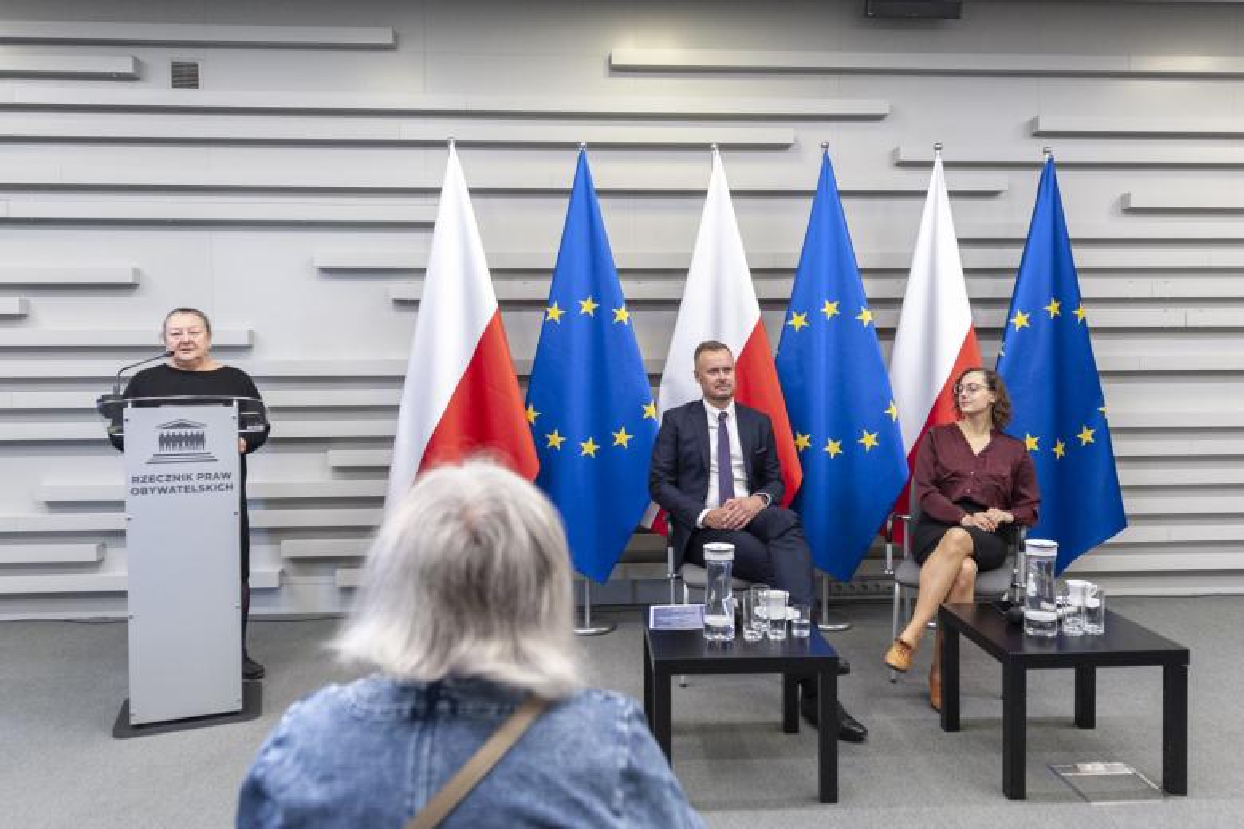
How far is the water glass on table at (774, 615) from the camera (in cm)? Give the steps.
Edges: (776, 589), (775, 641)
Actual size ≈ 14.6 cm
Size in pixels = √((776 − 775)² + (641 − 589)²) = 52 px
Focal length ≈ 970 px
Depth = focal length × actual size ÷ size in pixels = 970 × 14.6 ÷ 52 = 272.3 cm
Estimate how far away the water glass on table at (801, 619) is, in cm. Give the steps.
Edges: (799, 605), (799, 638)
Actual size ≈ 9.7 cm
Size in pixels = 638 − 605 = 33 px
Depth = focal length × actual size ÷ size in pixels = 970 × 9.7 ÷ 33 = 285.1 cm
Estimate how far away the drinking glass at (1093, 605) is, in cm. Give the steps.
Edges: (1093, 583), (1096, 634)
Actual size ≈ 14.8 cm
Size in pixels = √((1096 − 1093)² + (634 − 583)²) = 51 px
Depth = focal length × actual size ÷ size in pixels = 970 × 14.8 ÷ 51 = 281.5 cm
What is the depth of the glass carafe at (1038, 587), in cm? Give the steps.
Edges: (1039, 538), (1041, 636)
Actual size ≈ 29.3 cm
Size in pixels = √((1041 − 1039)² + (636 − 538)²) = 98 px
Depth = focal length × actual size ÷ size in pixels = 970 × 29.3 ÷ 98 = 290.0 cm
